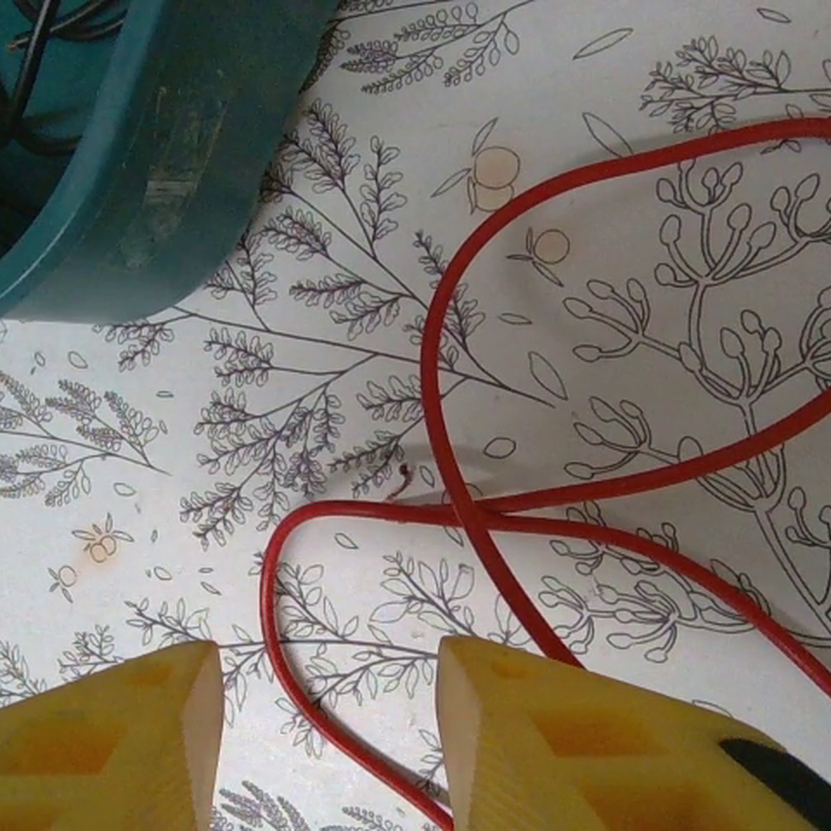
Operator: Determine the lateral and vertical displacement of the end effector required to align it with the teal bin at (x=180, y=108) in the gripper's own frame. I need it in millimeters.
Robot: left 23mm, up 71mm
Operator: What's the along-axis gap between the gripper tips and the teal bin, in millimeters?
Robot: 50mm
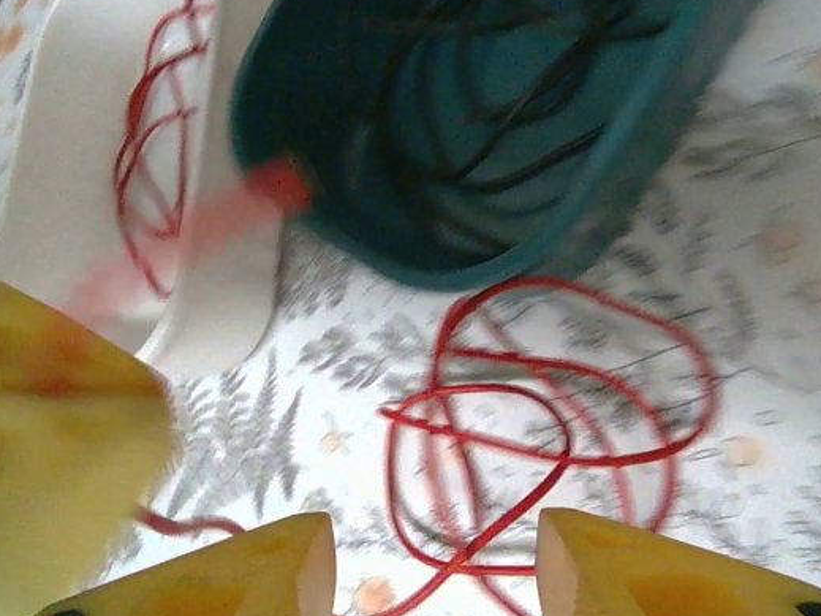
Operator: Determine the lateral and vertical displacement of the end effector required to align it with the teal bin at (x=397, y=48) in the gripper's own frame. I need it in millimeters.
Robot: left 14mm, up 59mm
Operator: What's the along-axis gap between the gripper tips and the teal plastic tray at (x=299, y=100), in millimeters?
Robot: 211mm
